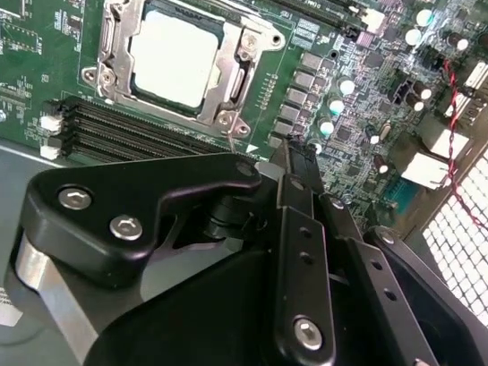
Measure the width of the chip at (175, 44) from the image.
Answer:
4.4 cm
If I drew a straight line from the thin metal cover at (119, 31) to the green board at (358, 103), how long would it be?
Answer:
13.6 cm
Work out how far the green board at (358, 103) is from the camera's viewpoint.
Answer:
20.5 cm
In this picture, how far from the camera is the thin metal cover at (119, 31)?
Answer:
18.4 cm
